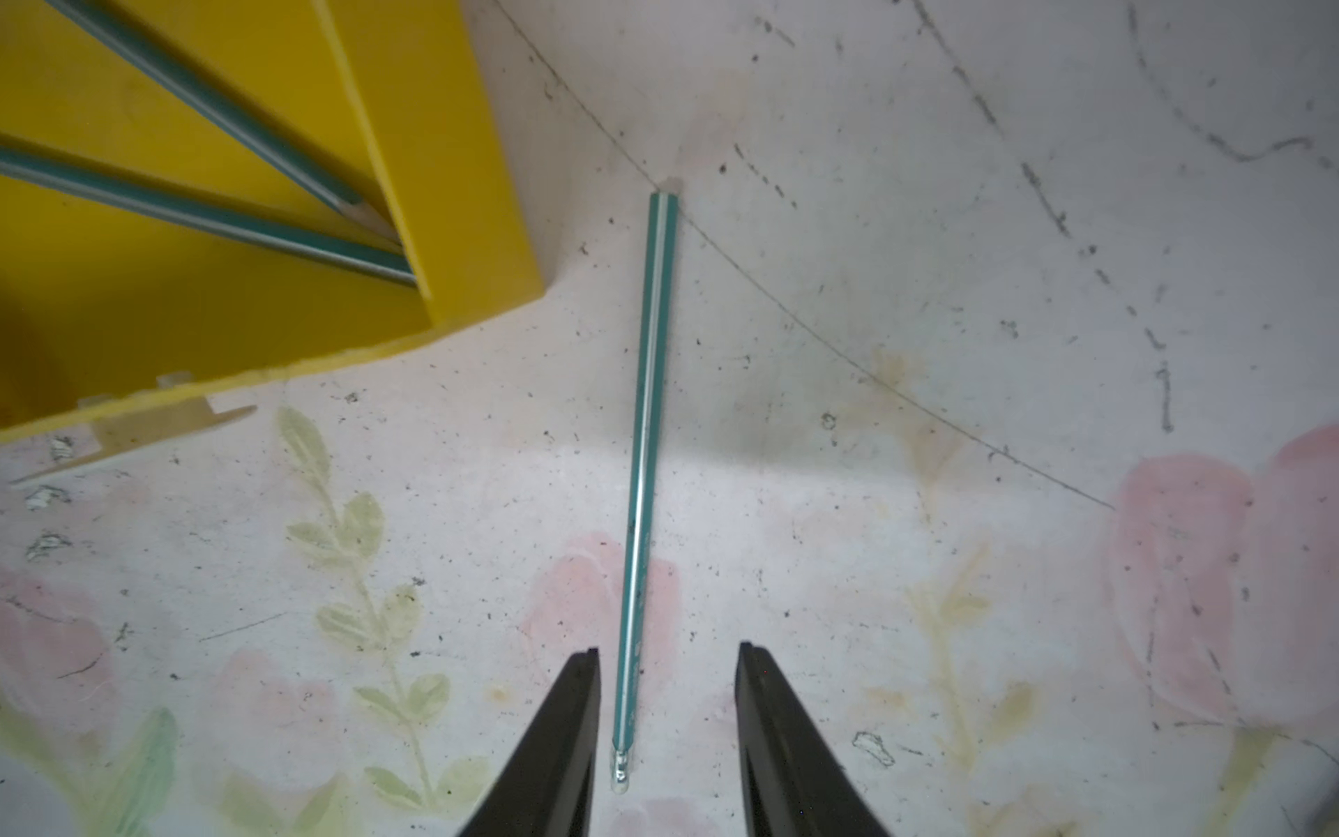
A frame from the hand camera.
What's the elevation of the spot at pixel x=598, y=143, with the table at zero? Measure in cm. ~0.0cm
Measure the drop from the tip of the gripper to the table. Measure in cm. ~5.5cm
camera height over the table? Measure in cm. ~13.2cm
